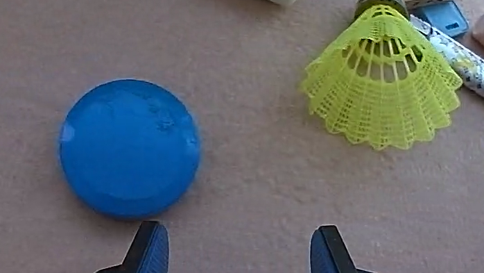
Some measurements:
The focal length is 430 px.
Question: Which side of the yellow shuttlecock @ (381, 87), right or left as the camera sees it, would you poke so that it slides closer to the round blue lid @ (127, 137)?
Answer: Right

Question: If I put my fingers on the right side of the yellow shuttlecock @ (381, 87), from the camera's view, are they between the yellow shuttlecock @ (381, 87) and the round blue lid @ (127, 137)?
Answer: No

